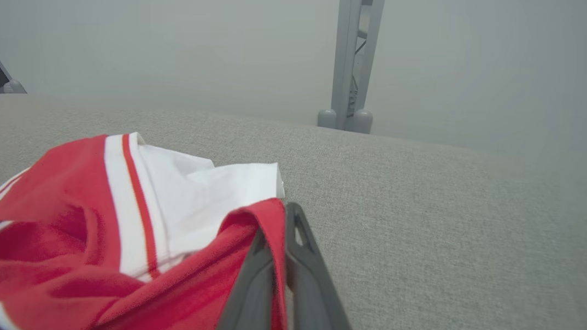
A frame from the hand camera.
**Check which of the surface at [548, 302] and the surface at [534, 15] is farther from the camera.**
The surface at [534, 15] is more distant.

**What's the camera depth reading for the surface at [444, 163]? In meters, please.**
Somewhere near 0.245 m.

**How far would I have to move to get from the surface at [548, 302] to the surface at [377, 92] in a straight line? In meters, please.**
About 0.460 m, straight-line.

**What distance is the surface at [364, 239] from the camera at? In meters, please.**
0.172 m, roughly.

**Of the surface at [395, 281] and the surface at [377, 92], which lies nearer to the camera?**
Should be the surface at [395, 281].

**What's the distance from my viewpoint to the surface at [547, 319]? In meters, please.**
0.132 m, roughly.

